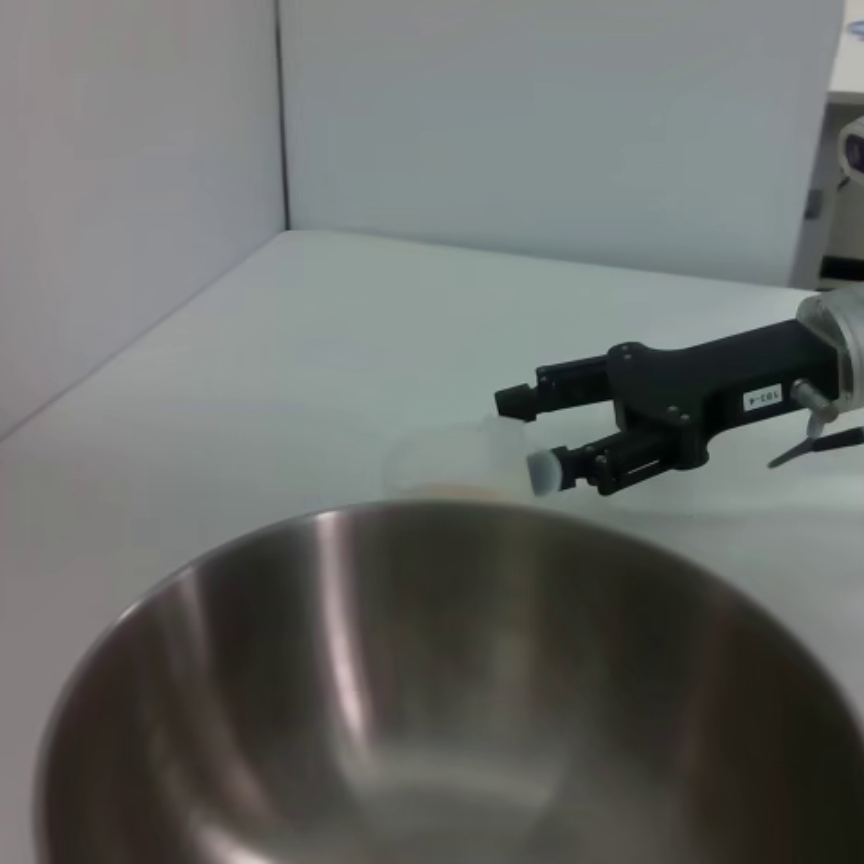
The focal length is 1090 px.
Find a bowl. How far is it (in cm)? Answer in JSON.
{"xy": [402, 683], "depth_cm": 39.9}
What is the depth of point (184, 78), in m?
0.719
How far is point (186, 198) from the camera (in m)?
0.744
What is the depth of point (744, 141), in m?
0.773
